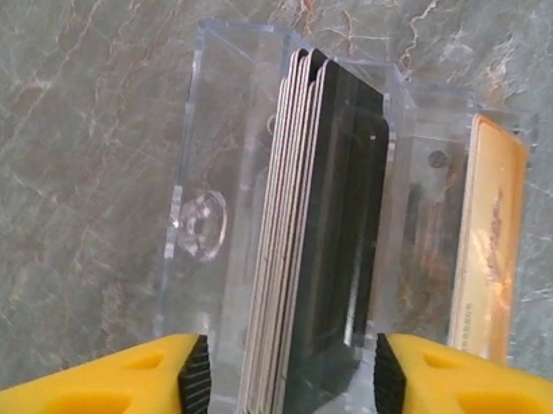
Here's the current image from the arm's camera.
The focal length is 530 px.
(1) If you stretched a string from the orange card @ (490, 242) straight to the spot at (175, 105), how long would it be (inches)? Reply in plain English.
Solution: The real-world distance between the orange card @ (490, 242) and the spot at (175, 105) is approximately 5.5 inches.
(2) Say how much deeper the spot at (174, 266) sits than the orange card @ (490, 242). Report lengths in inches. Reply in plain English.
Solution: The distance from the camera to the spot at (174, 266) minus the distance to the orange card @ (490, 242) comes out to 2.2 inches.
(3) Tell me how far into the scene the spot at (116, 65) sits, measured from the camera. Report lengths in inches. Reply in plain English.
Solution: The spot at (116, 65) sits 9.3 inches from the camera.
